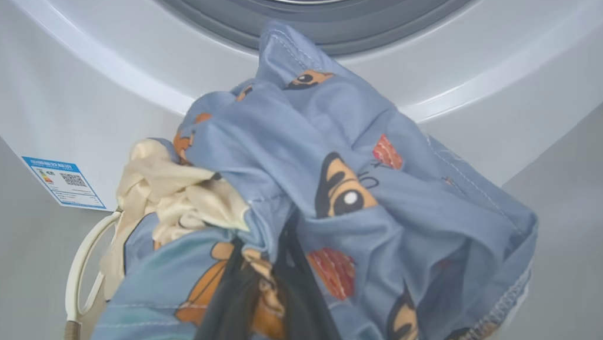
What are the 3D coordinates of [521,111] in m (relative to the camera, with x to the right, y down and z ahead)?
(0.191, -0.051, 0.268)

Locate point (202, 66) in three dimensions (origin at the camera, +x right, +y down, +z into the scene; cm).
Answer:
(-8.5, -8.7, 24.3)

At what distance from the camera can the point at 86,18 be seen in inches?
8.03

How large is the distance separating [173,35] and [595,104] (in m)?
0.356

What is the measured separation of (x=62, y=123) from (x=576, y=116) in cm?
47.6

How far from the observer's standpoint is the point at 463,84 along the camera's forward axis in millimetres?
257

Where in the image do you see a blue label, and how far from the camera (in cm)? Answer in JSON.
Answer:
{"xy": [65, 181], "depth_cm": 33.8}

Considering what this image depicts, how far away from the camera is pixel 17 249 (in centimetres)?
35.4

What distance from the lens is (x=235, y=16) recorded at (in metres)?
0.223

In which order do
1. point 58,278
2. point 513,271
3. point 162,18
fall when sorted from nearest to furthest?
point 513,271
point 162,18
point 58,278

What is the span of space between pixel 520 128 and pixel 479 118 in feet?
0.149

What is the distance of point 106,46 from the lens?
22.1cm

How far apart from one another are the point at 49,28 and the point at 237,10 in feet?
0.458

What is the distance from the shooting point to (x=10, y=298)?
31.9cm

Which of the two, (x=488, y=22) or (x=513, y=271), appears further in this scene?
(x=488, y=22)

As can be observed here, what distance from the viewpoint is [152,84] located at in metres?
0.248

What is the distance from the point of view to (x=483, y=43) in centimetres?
23.5

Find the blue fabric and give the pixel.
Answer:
[370, 208]

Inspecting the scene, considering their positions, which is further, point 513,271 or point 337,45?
point 337,45
